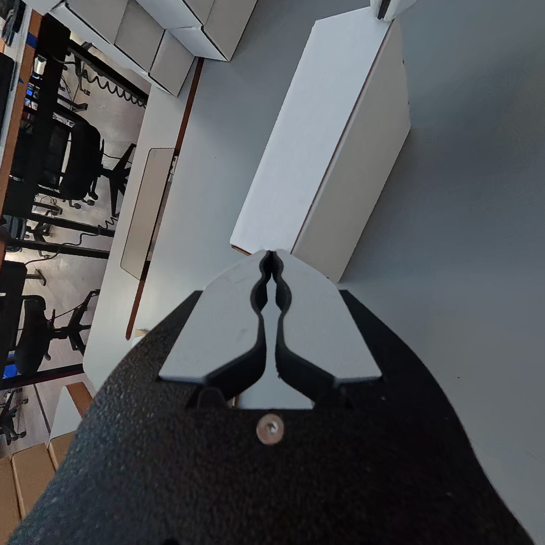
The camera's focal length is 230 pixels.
Out of the spot at (28, 492) and the spot at (226, 372), closest to the camera is the spot at (226, 372).
From where the picture was taken, the spot at (306, 320) is about 8 cm away.
The distance separating the spot at (28, 492) and the spot at (406, 322) is roughly 60 cm.
As far as I can tell, the spot at (258, 242) is 15 cm from the camera.
Measured from the camera, the spot at (318, 138) is 14 cm away.
From the viewpoint of this photo, the spot at (406, 322) is 19 cm away.
As the crow flies, the spot at (318, 138) to the spot at (106, 219) is 281 cm.
